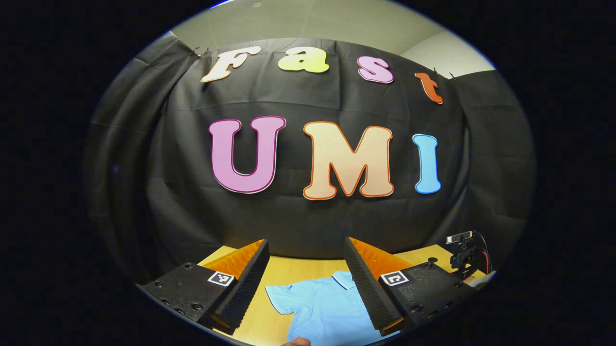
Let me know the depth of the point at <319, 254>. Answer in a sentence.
The point at <319, 254> sits 0.548 metres from the camera.

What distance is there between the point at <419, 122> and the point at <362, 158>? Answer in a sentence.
Measured point to point, the point at <419, 122> and the point at <362, 158> are 0.371 metres apart.

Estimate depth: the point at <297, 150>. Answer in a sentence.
In camera coordinates, the point at <297, 150> has a depth of 0.517 metres.

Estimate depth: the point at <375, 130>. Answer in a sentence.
From the viewpoint of this photo, the point at <375, 130> is 0.519 metres away.

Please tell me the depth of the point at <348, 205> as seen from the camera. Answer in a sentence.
The distance from the camera to the point at <348, 205> comes out to 0.517 metres.

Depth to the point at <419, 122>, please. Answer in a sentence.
The point at <419, 122> lies at roughly 0.514 metres from the camera.

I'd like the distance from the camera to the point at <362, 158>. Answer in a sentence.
From the lens, the point at <362, 158> is about 0.513 metres away.

